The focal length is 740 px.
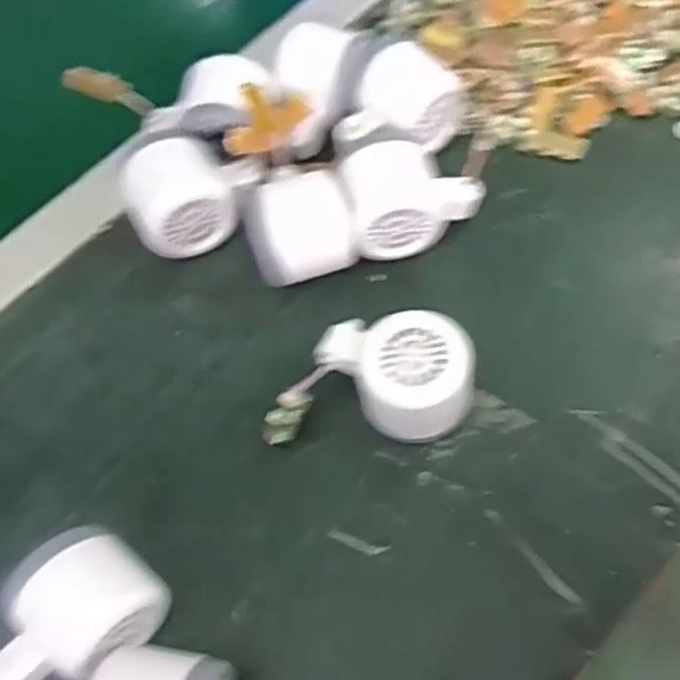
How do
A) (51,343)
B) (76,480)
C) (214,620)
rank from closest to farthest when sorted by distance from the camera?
(214,620)
(76,480)
(51,343)

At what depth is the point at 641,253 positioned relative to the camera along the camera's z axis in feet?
1.50

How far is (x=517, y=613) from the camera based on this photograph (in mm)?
354

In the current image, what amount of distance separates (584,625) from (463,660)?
0.06m

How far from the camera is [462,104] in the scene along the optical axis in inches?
20.24

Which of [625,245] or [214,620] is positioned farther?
[625,245]

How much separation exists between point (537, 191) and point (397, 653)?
12.15 inches

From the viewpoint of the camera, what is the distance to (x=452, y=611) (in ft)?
1.18

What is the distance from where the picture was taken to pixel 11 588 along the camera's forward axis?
34.7 centimetres

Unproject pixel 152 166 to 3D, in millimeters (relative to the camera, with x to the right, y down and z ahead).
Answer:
(-111, -102, 474)

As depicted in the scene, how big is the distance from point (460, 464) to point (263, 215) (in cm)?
18.4

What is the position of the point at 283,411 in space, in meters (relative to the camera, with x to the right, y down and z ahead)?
(-0.031, 0.041, 0.415)

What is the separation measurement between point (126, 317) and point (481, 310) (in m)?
0.22

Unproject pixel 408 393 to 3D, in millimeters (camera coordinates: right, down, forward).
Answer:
(36, 28, 379)

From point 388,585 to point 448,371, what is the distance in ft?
0.38

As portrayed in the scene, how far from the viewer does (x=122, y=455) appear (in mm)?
437

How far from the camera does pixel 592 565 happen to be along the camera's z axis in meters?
0.36

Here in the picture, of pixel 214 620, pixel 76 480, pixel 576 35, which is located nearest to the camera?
pixel 214 620

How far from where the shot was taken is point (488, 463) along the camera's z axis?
0.40 meters

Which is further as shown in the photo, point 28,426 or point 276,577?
point 28,426

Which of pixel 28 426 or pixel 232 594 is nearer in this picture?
pixel 232 594

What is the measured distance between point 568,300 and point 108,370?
11.20 inches

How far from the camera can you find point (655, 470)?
38.8cm
